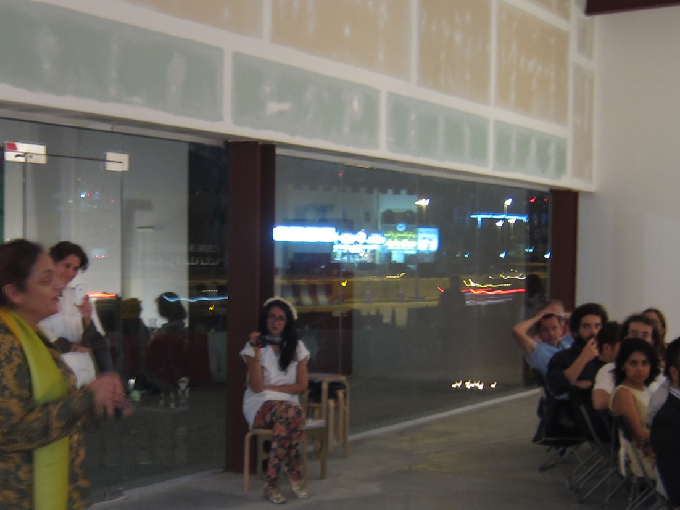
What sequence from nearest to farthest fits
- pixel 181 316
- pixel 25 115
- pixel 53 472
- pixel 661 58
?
pixel 53 472, pixel 25 115, pixel 181 316, pixel 661 58

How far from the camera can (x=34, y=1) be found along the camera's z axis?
21.3ft

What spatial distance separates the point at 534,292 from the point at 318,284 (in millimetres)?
5287

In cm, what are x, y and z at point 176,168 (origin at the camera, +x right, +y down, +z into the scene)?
(-118, -62, 821)

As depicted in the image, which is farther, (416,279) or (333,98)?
(416,279)

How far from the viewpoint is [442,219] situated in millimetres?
11934

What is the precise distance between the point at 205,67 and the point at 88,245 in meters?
1.50

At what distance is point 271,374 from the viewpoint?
7791 mm

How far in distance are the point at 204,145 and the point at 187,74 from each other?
0.84 m

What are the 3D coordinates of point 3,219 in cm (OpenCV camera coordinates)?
(-201, -21, 671)

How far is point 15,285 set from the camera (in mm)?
3513

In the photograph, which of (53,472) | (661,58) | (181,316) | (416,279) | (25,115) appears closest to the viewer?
(53,472)

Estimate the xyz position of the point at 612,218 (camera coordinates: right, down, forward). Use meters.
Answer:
(3.59, -0.47, 15.13)

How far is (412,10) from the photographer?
34.8 ft

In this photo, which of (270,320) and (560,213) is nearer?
(270,320)

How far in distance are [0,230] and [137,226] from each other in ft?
4.36

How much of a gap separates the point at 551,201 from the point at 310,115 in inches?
256

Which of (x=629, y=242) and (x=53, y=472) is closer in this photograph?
(x=53, y=472)

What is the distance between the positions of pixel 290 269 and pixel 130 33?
289 cm

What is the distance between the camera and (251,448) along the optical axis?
837 centimetres

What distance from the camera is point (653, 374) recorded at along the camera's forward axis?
701 cm

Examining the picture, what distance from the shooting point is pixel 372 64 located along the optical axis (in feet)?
32.6

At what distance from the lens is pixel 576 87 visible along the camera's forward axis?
14.6 m
